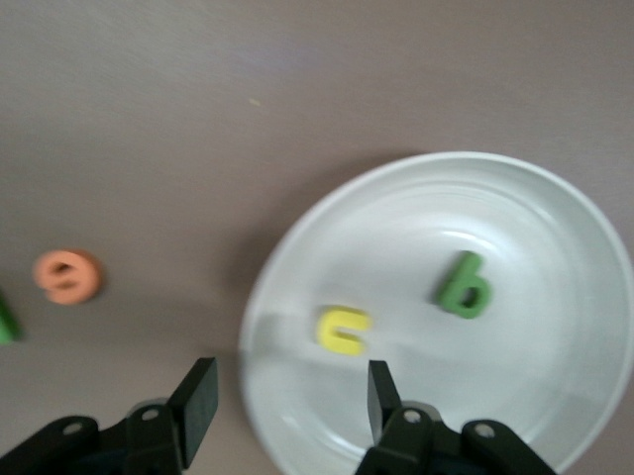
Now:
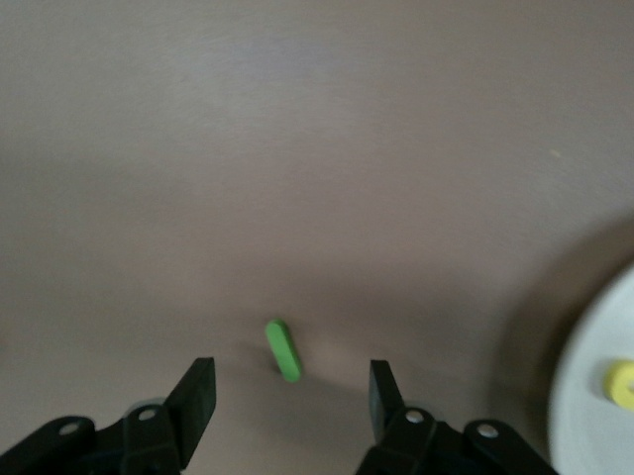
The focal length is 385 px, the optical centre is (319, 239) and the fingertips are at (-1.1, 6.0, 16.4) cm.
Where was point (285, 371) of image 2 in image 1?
out of view
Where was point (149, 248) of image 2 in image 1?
out of view
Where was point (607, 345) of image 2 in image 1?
[316, 294]
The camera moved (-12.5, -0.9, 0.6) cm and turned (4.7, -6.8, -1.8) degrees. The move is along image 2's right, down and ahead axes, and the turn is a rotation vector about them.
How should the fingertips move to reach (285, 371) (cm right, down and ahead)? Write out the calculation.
In image 1: out of view, so can't triangulate
Depth by eye ~ 19.5 cm
Right of the camera = (x - centre x) * depth / focal length = (285 - 319) * 19.5 / 385 = -1.7 cm
Down from the camera = (y - centre y) * depth / focal length = (371 - 239) * 19.5 / 385 = 6.7 cm
From the fingertips = (right, down, depth) - fingertips = (-1.7, 6.7, 19.5) - (-1.1, 6.0, 16.4) = (-0.6, 0.7, 3.1) cm
Between the fingers? no
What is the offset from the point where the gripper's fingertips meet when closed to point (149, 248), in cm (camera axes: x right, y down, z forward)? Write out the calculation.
In image 1: out of view, so can't triangulate
Depth by eye ~ 19.8 cm
Right of the camera = (x - centre x) * depth / focal length = (149 - 319) * 19.8 / 385 = -8.7 cm
Down from the camera = (y - centre y) * depth / focal length = (248 - 239) * 19.8 / 385 = 0.5 cm
From the fingertips = (right, down, depth) - fingertips = (-8.7, 0.5, 19.8) - (-1.1, 6.0, 16.4) = (-7.6, -5.5, 3.4) cm
Between the fingers? no
